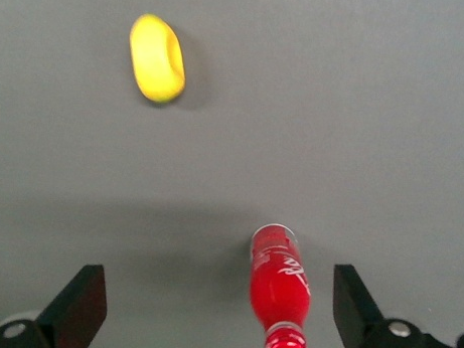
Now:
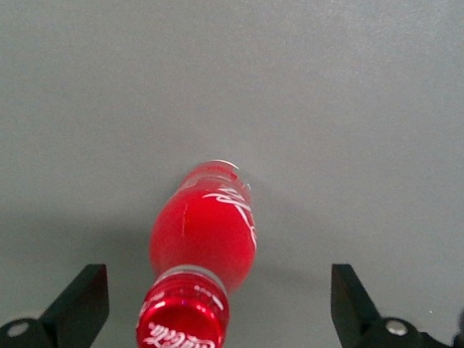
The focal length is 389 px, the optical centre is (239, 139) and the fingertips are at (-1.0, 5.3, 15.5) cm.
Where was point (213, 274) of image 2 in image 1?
[295, 324]
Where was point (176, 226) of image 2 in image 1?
[268, 296]
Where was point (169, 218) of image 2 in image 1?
[262, 290]
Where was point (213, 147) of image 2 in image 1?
[269, 215]
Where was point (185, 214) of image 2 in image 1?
[271, 288]
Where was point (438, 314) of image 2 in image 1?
[438, 312]
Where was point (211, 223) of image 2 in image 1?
[287, 292]
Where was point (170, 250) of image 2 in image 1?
[269, 312]
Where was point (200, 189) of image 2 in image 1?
[274, 265]
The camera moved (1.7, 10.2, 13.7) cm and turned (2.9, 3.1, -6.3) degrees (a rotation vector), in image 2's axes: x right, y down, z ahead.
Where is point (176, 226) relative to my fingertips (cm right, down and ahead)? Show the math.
Same point in image 1: (268, 296)
Lens distortion: small
Corrected for the turn = (268, 296) rotated by (-2.9, -3.1, 6.3) degrees = (229, 320)
Disparity in y = 320 − 226 = 94 px
Pixels from centre = 320 − 139 = 181 px
Depth = (focal length × move down − pixels from centre × move ahead) ÷ disparity = (389 × 10.2 − 181 × 13.7) ÷ 94 = (3967.8 − 2479.7) ÷ 94 = 1488.1 ÷ 94 = 15.8 cm
Right of the camera = (x − centre x) × depth ÷ focal length = (176 − 239) × 15.8 ÷ 389 = -2.6 cm
Down from the camera = (y − centre y) × depth ÷ focal length = (226 − 139) × 15.8 ÷ 389 = 3.5 cm
From the fingertips = (right, down, depth) − fingertips = (-2.6, 3.5, 15.8) − (-1.0, 5.3, 15.5) = (-1.6, -1.8, 0.3) cm
Between the fingers? maybe
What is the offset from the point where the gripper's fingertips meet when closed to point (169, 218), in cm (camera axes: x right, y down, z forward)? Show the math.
Same point in image 1: (262, 290)
Lens distortion: small
Corrected for the turn = (262, 290) rotated by (-2.9, -3.1, 6.3) degrees = (223, 313)
Disparity in y = 313 − 218 = 95 px
Pixels from centre = 313 − 139 = 174 px
Depth = (focal length × move down − pixels from centre × move ahead) ÷ disparity = (389 × 10.2 − 174 × 13.7) ÷ 95 = (3967.8 − 2383.8) ÷ 95 = 1584 ÷ 95 = 16.7 cm
Right of the camera = (x − centre x) × depth ÷ focal length = (169 − 239) × 16.7 ÷ 389 = -3.0 cm
Down from the camera = (y − centre y) × depth ÷ focal length = (218 − 139) × 16.7 ÷ 389 = 3.4 cm
From the fingertips = (right, down, depth) − fingertips = (-3.0, 3.4, 16.7) − (-1.0, 5.3, 15.5) = (-2.0, -1.9, 1.2) cm
Between the fingers? maybe
